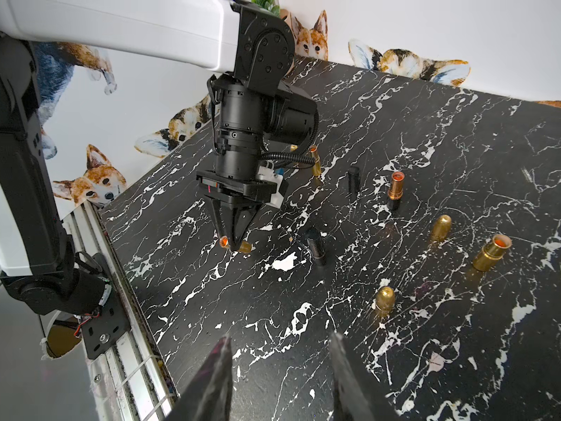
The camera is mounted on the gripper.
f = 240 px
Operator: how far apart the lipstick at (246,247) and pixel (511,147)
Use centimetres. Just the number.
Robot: 44.3
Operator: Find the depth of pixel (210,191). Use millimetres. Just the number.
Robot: 305
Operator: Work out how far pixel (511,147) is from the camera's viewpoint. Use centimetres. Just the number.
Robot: 37.2
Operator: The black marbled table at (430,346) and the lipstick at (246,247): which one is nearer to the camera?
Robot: black marbled table
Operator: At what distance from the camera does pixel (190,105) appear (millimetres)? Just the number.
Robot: 710
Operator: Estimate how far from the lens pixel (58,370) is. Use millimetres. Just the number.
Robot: 388
